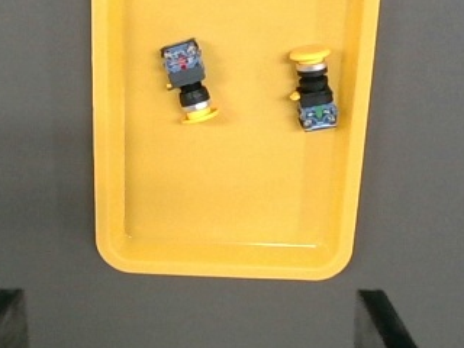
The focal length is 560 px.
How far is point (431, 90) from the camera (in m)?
0.56
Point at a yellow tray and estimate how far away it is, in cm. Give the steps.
Location: (239, 193)
Edges: (92, 105), (368, 116)
Span in the image = √((368 − 92)² + (116 − 105)²) = 276 px
Actual span ≈ 26.7 cm
Distance from the camera = focal length × actual span / span in the image = 560 × 26.7 / 276 = 54.2 cm
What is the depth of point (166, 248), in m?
0.61
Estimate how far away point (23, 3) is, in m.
0.55
